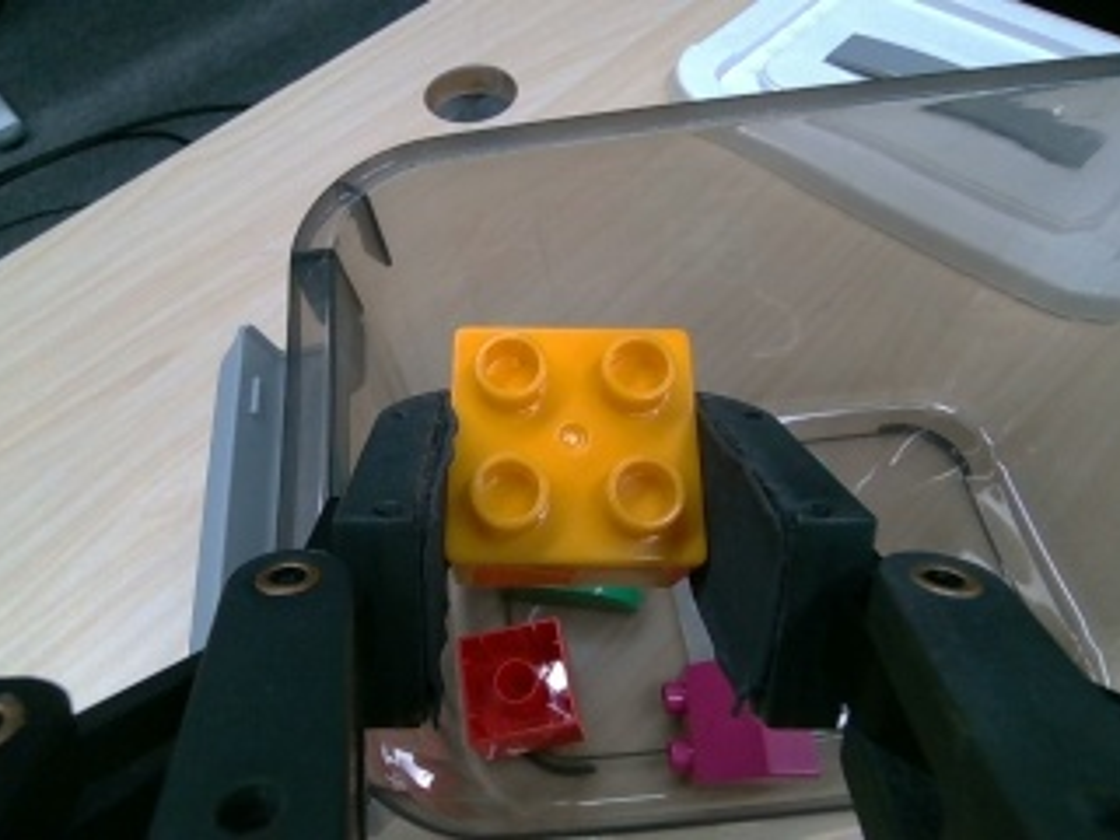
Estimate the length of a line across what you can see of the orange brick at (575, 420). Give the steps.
Physical size ≈ 3.6 cm
Opposite edges: (575, 330), (575, 582)
Apparent size = 582 − 330 = 252 px
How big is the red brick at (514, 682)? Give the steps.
Physical size ≈ 3.4 cm
Opposite edges: (504, 630), (528, 750)
Apparent size = √((528 − 504)² + (750 − 630)²) = 122 px
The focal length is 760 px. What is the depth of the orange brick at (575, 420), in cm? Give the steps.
Distance = focal length × physical size / apparent size = 760 × 3.6 / 252 = 10.9 cm
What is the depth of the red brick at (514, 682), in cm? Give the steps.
Distance = focal length × physical size / apparent size = 760 × 3.4 / 122 = 21.2 cm
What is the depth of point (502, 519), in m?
0.092
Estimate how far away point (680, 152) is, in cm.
19.6
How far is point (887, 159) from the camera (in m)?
0.203
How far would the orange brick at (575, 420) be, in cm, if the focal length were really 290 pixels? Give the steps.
Distance = focal length × physical size / apparent size = 290 × 3.6 / 252 = 4.1 cm
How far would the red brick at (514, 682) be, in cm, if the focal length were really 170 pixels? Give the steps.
Distance = focal length × physical size / apparent size = 170 × 3.4 / 122 = 4.7 cm
